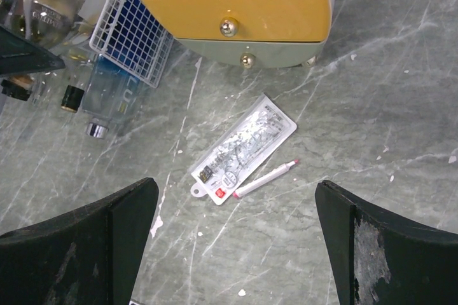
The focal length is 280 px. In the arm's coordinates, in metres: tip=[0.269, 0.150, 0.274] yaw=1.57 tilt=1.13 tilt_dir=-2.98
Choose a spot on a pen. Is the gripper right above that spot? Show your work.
Pen: at (282, 169)
Where the gripper would land: (300, 204)
Offset right in the picture ≈ -0.024 m
Offset up in the picture ≈ 0.050 m
Picture right, in the arm's axes = (cos(yaw), sin(yaw)) = (cos(1.57), sin(1.57)) = (0.001, 1.000)
Picture up, in the arm's axes = (-sin(yaw), cos(yaw)) = (-1.000, 0.001)
Move = offset right × picture right + offset up × picture up = -0.024 × (0.001, 1.000) + 0.050 × (-1.000, 0.001) = (-0.050, -0.024) m
Target = tip + move = (0.269, 0.150) + (-0.050, -0.024) = (0.219, 0.126) m
Distance to move = √((-0.050)² + (-0.024)²) = 0.055 m
Lined up (within 0.02 m)? 0.055 ≥ 0.02, so no
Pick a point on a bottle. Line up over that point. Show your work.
Bottle: at (109, 101)
Where the gripper would land: (300, 204)
Offset right in the picture ≈ -0.307 m
Offset up in the picture ≈ 0.173 m
Picture right, in the arm's axes = (cos(yaw), sin(yaw)) = (cos(1.57), sin(1.57)) = (0.001, 1.000)
Picture up, in the arm's axes = (-sin(yaw), cos(yaw)) = (-1.000, 0.001)
Move = offset right × picture right + offset up × picture up = -0.307 × (0.001, 1.000) + 0.173 × (-1.000, 0.001) = (-0.173, -0.307) m
Target = tip + move = (0.269, 0.150) + (-0.173, -0.307) = (0.096, -0.157) m
Distance to move = √((-0.173)² + (-0.307)²) = 0.352 m
Lined up before moving (within 0.02 m)? 0.352 ≥ 0.02, so no
